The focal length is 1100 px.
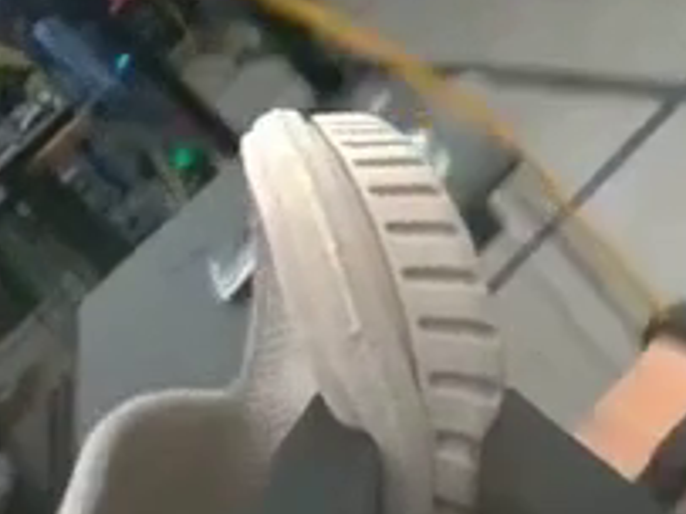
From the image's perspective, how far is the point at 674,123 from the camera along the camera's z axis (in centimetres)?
296.9

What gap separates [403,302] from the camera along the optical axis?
0.11 m

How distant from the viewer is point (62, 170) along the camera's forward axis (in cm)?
383.3

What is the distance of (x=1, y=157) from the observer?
150.82 inches

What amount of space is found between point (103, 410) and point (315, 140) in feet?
3.14

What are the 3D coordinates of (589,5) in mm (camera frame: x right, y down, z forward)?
(880, -901, 3940)

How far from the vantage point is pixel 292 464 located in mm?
87

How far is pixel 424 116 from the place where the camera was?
939 mm

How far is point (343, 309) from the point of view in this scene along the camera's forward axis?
106 mm

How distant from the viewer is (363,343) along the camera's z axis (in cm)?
10.3

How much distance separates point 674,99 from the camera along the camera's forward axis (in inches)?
119.85

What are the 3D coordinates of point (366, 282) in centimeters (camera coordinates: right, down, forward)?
(0.2, 0.2, 10.7)

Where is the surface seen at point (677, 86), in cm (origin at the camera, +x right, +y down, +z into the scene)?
(92.9, -47.5, 307.5)

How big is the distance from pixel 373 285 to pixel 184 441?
57mm
